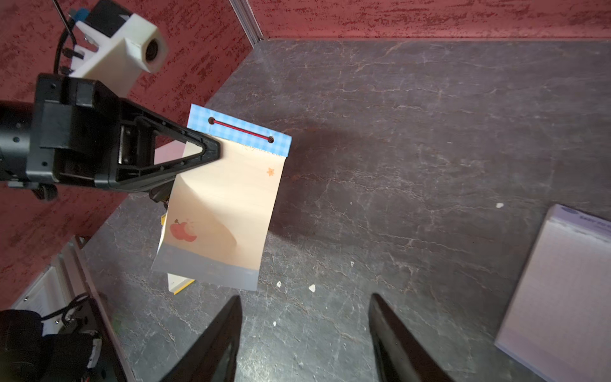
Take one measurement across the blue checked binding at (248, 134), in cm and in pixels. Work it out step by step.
Real span ≈ 9.0 cm
Opposite edges: (189, 115), (289, 148)
Apparent span = sqrt((289 - 189)^2 + (148 - 115)^2) = 105 px
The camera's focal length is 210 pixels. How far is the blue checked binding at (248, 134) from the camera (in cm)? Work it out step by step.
Depth = focal length * real span / apparent span = 210 * 9.0 / 105 = 18.0 cm
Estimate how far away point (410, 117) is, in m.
0.35
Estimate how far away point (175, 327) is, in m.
0.32
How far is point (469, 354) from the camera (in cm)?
20.2
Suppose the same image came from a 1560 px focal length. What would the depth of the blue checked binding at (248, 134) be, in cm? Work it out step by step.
Depth = focal length * real span / apparent span = 1560 * 9.0 / 105 = 133.7 cm
